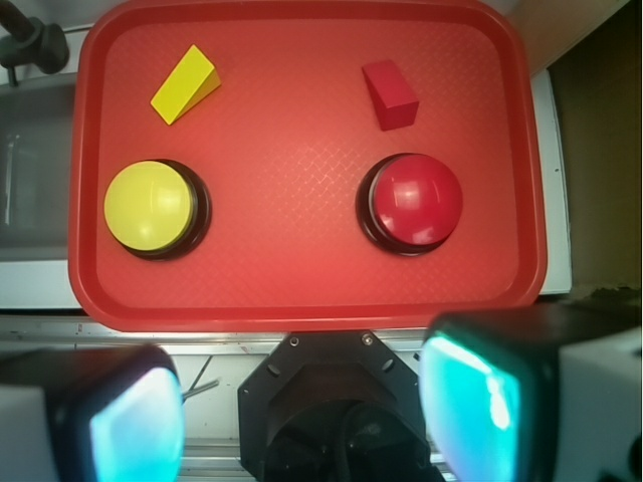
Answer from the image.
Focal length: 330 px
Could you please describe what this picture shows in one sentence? A red tray holds a yellow and a red dome-shaped button with dark bases, along with a yellow and a red wedge-shaped block, while parts of a gripper with glowing blue-green tips appear at the bottom.
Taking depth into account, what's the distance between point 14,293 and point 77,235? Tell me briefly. From point 14,293 to point 77,235 it is 11.0 cm.
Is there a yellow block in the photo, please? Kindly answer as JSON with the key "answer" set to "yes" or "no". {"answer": "yes"}
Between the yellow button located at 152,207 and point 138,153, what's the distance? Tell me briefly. distance from the yellow button located at 152,207 to point 138,153 is roughly 7.2 cm
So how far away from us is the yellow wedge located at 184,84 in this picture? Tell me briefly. The estimated depth of the yellow wedge located at 184,84 from the camera is 28.4 cm.
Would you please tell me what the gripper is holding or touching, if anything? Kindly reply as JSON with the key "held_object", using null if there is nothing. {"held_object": null}
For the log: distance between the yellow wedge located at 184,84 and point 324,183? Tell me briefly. Between the yellow wedge located at 184,84 and point 324,183, the distance is 15.0 cm.
